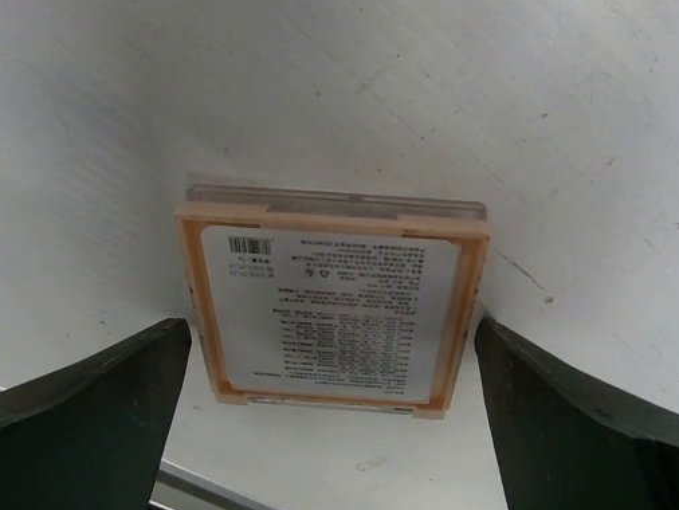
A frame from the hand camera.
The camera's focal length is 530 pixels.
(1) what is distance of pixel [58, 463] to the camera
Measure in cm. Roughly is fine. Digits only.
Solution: 8
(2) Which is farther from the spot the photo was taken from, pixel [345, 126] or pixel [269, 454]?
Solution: pixel [269, 454]
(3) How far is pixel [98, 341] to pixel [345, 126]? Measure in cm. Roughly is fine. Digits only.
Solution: 11
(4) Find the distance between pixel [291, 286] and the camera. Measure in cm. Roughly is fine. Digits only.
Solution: 13
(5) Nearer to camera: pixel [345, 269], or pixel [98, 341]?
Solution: pixel [345, 269]
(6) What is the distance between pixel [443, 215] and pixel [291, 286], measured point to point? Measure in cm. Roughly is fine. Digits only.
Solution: 4
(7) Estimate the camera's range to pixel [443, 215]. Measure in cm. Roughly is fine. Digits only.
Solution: 12
